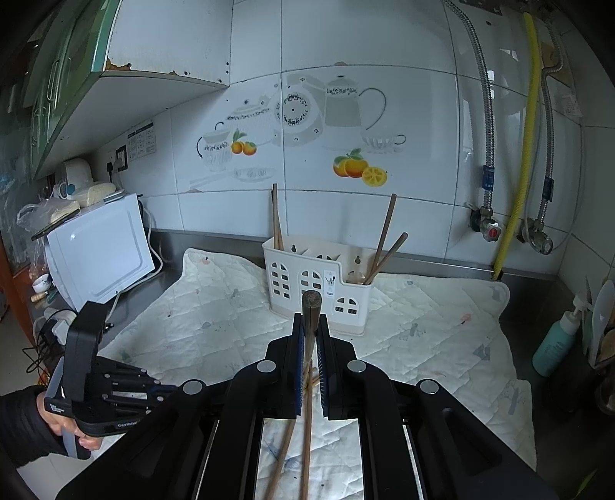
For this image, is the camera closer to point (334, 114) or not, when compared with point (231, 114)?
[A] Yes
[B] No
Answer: A
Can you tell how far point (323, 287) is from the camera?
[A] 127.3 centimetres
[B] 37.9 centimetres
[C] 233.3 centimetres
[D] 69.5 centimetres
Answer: B
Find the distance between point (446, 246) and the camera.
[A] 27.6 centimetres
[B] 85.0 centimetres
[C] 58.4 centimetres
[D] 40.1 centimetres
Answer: D
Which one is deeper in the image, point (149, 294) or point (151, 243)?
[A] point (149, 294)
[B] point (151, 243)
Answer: B
